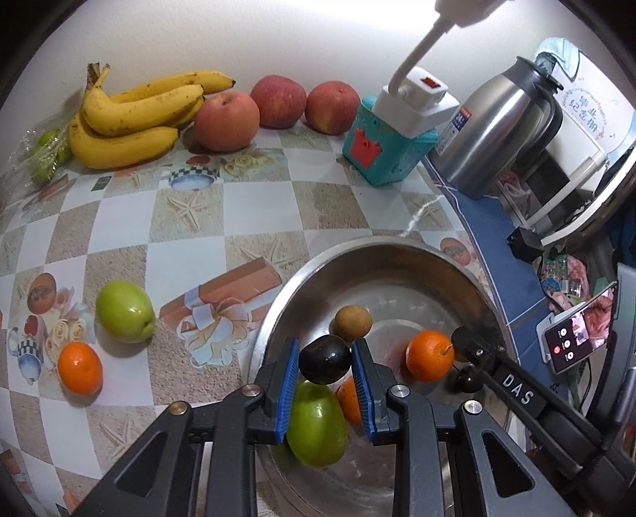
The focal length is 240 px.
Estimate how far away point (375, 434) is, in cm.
6.1
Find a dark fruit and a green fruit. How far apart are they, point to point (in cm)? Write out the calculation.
Dark fruit: at (325, 360), depth ≈ 11.0 cm
Green fruit: at (124, 311), depth ≈ 10.9 cm
Gap in the image plane ≈ 12.0 cm
Depth gap = 11.0 − 10.9 = 0.1 cm
Distance = √(gap in the image plane² + depth gap²) = √(12.0² + 0.1²) = 12.0 cm
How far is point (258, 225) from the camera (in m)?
0.197
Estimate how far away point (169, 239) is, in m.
0.167
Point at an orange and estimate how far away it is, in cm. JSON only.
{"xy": [429, 350], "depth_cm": 15.8}
